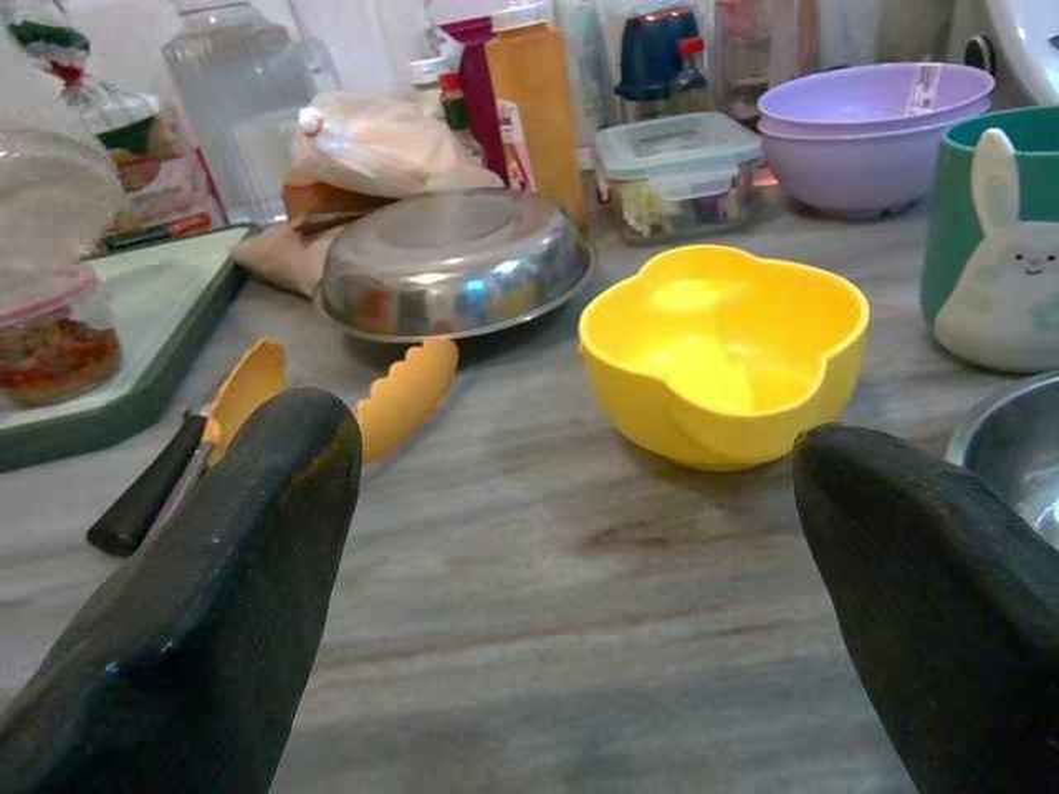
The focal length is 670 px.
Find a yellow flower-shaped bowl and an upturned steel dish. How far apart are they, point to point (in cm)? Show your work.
Yellow flower-shaped bowl: pixel (722, 349), depth: about 30.4 cm
Upturned steel dish: pixel (455, 265), depth: about 36.4 cm
Offset across the image: about 13.8 cm
Depth offset = 36.4 - 30.4 = 6.0 cm
Total distance = sqrt(offset across the image^2 + depth offset^2) = sqrt(13.8^2 + 6.0^2) = 15.0 cm
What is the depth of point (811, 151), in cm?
43.0
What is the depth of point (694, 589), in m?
0.212
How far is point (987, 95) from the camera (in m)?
0.405
